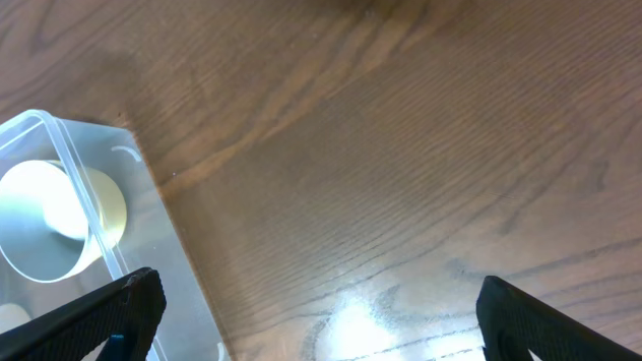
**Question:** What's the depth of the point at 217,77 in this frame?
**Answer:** 32.7cm

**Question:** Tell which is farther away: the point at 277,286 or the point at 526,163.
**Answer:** The point at 277,286

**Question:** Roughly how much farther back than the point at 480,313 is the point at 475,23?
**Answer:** 17.4cm

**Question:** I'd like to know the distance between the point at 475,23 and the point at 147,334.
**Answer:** 30.3cm

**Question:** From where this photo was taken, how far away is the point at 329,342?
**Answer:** 32.8cm

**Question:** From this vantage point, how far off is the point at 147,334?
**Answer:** 9.1cm

